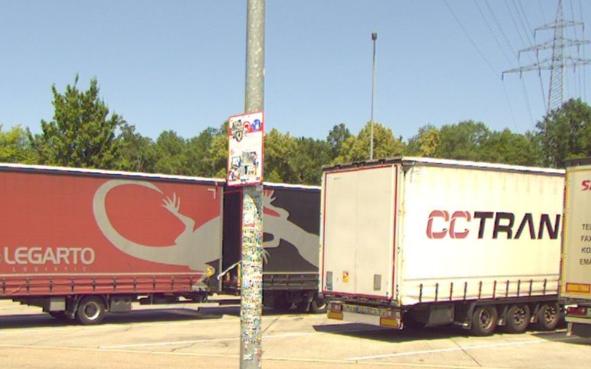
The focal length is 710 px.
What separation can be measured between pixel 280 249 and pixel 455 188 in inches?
262

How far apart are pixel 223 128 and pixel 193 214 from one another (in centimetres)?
1414

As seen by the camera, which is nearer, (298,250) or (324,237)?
(324,237)

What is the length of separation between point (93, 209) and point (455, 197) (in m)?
9.00

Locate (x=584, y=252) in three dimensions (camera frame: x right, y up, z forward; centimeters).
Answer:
(628, -154, 1734)

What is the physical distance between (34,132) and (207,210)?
92.4 ft

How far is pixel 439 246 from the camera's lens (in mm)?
17451

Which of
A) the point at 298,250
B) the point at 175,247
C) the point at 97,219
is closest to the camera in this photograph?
the point at 97,219

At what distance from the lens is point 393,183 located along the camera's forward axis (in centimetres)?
1665

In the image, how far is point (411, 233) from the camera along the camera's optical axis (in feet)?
55.2

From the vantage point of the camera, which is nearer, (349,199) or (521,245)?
(349,199)

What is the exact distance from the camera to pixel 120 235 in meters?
18.9

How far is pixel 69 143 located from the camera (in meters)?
43.5

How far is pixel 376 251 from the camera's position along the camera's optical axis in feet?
55.2

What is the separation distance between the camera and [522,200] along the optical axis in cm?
1952

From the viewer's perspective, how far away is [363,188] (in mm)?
17242

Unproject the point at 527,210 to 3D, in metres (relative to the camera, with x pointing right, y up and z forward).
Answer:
(5.76, -0.72, 19.77)

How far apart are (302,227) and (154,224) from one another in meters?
5.49

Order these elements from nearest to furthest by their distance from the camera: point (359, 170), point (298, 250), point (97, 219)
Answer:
point (359, 170) → point (97, 219) → point (298, 250)

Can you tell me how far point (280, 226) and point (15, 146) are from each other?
26.3m

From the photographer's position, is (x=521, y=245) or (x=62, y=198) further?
(x=521, y=245)

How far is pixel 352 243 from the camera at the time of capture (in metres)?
17.4

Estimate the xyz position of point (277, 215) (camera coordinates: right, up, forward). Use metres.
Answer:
(-0.61, -0.93, 22.63)
